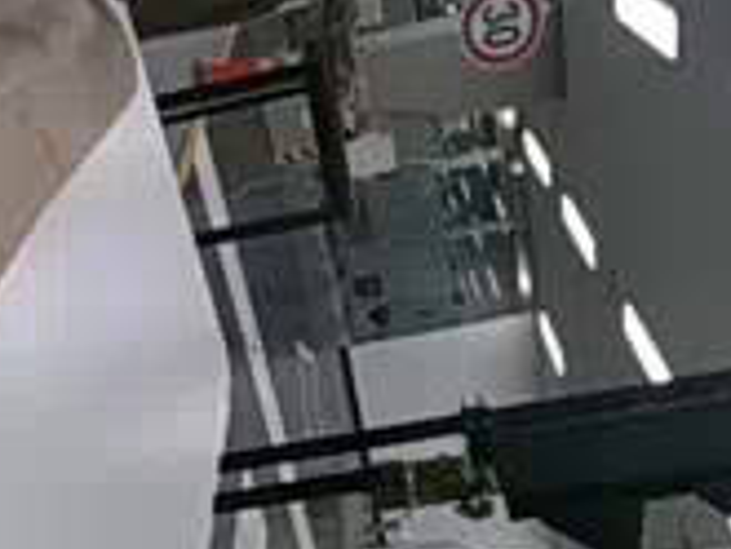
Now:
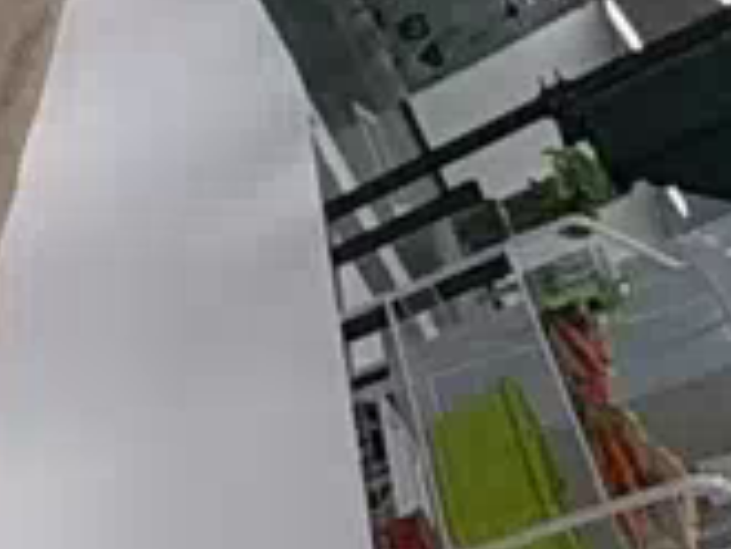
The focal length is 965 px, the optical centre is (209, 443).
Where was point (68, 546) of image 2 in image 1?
out of view
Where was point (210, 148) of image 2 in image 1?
[97, 468]
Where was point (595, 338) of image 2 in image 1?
out of view
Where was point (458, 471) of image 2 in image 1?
out of view
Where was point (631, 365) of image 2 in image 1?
out of view
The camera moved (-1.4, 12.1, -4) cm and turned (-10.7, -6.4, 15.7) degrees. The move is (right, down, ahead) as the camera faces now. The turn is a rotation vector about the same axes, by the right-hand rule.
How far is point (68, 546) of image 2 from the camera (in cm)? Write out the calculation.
In image 1: out of view, so can't triangulate
Depth ≈ 34.9 cm
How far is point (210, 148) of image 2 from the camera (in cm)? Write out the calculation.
In image 1: (97, 468)
Lens distortion: small
Corrected for the turn = (97, 468) rotated by (10.7, 6.4, -15.7) degrees = (190, 304)
Disparity in y = 304 - 148 = 156 px
Pixels from centre = 304 - 443 = -139 px
Depth = (focal length · move down - pixels from centre · move ahead) / disparity = (965 · 12.1 - (-139) · (-4)) / 156 = (11676.5 - 556) / 156 = 11120.5 / 156 = 71.3 cm
